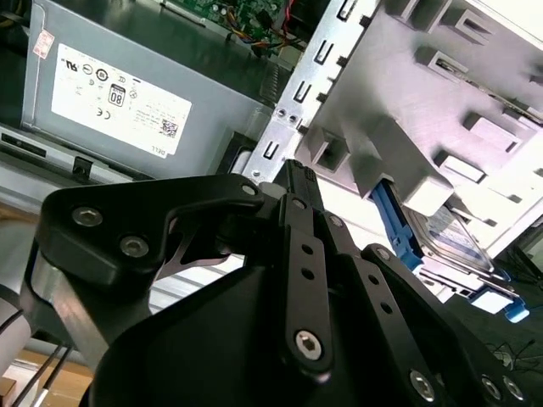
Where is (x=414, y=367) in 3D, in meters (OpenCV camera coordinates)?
(0.030, 0.034, 0.068)

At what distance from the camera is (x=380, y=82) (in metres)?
0.332

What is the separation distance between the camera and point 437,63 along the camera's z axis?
302 mm

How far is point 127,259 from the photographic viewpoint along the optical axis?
0.070 metres

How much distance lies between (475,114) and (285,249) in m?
0.341

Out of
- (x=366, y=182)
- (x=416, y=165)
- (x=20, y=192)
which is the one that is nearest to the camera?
(x=416, y=165)

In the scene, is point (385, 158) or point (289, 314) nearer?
point (289, 314)

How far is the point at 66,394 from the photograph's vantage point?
0.866 m

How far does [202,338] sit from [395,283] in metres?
0.070

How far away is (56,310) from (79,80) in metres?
0.159

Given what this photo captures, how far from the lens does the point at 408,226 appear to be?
279 millimetres

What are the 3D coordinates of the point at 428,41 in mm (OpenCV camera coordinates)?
(147, -149, 310)

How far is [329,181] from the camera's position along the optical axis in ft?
1.317

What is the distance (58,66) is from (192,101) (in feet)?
0.251

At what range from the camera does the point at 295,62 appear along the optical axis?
0.317 m

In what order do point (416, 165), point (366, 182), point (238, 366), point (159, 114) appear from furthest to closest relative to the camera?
1. point (366, 182)
2. point (416, 165)
3. point (159, 114)
4. point (238, 366)

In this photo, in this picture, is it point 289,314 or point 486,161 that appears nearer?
point 289,314

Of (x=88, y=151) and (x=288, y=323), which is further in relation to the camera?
(x=88, y=151)

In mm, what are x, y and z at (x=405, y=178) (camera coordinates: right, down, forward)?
(103, -18, 256)

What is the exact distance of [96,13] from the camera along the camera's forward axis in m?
0.189

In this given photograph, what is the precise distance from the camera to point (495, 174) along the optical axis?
0.377 metres

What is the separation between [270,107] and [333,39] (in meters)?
0.052

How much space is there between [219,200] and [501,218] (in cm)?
44.1
